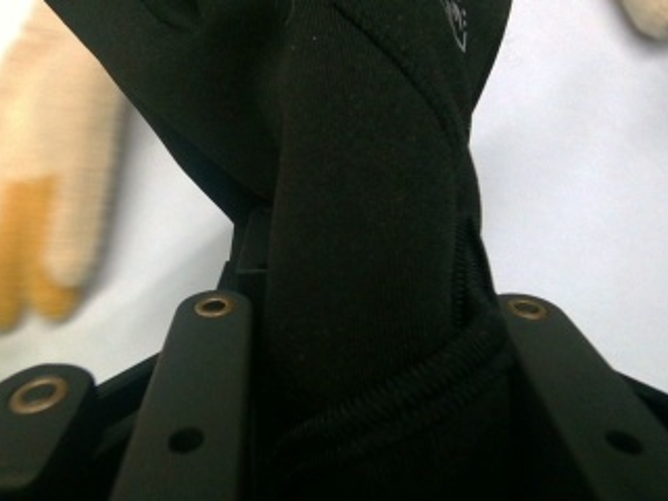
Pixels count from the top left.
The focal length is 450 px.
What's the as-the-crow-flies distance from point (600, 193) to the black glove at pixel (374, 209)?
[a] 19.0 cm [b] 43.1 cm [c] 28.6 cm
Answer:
a
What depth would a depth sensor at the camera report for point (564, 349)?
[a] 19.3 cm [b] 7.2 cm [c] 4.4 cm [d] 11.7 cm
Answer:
b
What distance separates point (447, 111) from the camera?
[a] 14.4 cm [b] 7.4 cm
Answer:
b
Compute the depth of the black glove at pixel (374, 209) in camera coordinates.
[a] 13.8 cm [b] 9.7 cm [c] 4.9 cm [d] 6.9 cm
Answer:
d
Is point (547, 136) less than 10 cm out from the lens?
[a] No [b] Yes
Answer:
a
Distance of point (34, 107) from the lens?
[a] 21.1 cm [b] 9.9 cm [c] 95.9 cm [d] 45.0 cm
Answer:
a
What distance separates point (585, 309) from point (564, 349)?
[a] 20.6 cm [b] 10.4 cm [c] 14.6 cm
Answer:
c
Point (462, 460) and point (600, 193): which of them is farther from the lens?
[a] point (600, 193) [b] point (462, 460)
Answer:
a
